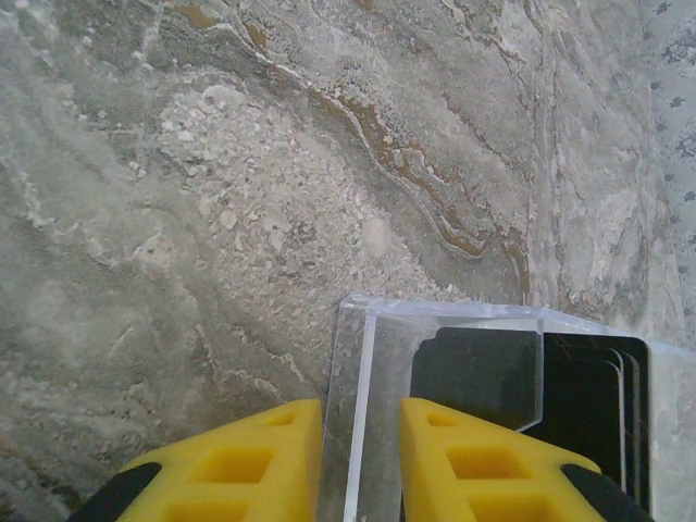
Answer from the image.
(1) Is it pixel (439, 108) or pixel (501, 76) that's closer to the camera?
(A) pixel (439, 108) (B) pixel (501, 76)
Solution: A
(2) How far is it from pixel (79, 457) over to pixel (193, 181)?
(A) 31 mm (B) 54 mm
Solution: B
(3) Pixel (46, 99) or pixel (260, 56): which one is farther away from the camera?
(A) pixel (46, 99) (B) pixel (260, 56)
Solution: B
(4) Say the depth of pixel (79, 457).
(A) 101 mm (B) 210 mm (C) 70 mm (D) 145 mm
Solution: C
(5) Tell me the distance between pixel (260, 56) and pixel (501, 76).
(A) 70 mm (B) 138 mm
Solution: B
